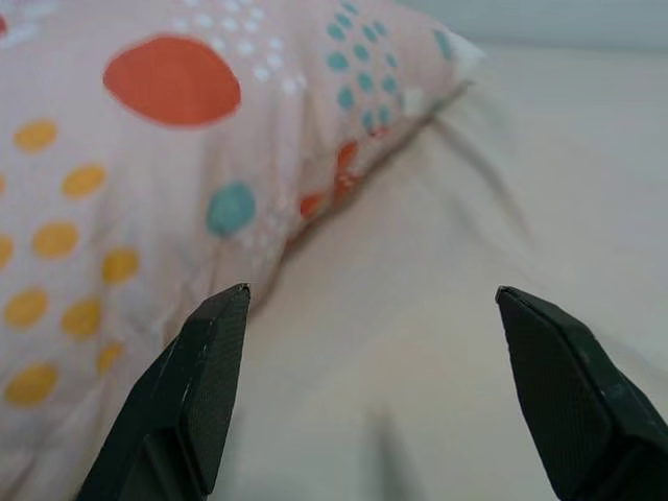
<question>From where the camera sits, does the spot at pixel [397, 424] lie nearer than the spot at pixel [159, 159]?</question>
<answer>No.</answer>
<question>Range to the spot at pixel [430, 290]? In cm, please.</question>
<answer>27.2</answer>
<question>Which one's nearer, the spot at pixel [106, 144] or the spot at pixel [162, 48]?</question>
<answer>spot at pixel [106, 144]</answer>
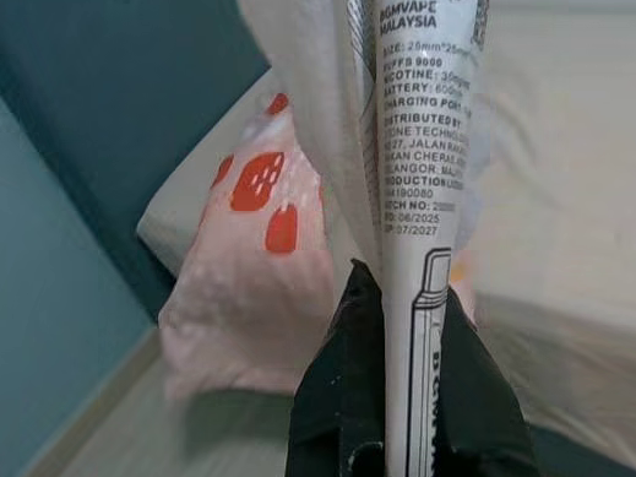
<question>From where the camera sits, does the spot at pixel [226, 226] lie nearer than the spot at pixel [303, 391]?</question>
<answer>No.</answer>
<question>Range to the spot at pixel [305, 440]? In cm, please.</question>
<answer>6.2</answer>
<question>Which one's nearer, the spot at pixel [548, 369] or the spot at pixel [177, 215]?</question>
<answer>spot at pixel [548, 369]</answer>
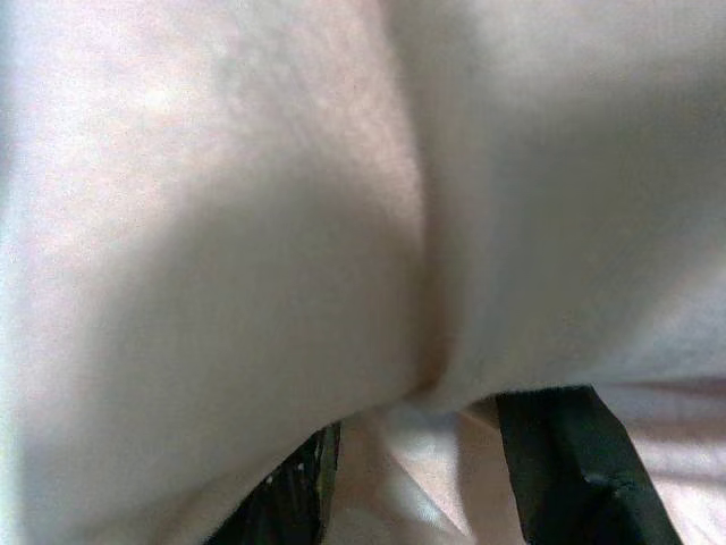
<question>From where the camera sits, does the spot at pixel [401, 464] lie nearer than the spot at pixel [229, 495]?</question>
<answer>No.</answer>
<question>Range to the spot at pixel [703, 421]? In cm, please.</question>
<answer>8.1</answer>
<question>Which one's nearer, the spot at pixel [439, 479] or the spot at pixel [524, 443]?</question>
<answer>spot at pixel [524, 443]</answer>
